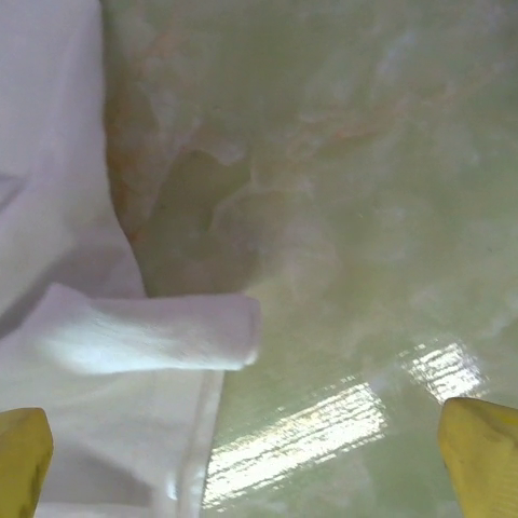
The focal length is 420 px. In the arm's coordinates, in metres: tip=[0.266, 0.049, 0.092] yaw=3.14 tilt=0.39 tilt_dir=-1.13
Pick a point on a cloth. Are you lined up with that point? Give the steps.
Cloth: pixel (18, 307)
Going straight down, the gripper lands at: (276, 331)
Error right in the picture ~ -0.107 m
Error up in the picture ~ 0.012 m
Picture right, in the arm's axes = (cos(yaw), sin(yaw)) = (cos(3.14), sin(3.14)) = (-1.000, 0.002)
Picture up, in the arm's axes = (-sin(yaw), cos(yaw)) = (-0.002, -1.000)
Move = error right * picture right + error up * picture up = -0.107 * (-1.000, 0.002) + 0.012 * (-0.002, -1.000) = (0.107, -0.012) m
Target = tip + move = (0.266, 0.049) + (0.107, -0.012) = (0.373, 0.037) m
Length of the move = sqrt(0.107**2 + (-0.012)**2) = 0.108 m
Lined up (within 0.02 m)? 0.108 >= 0.02, so no
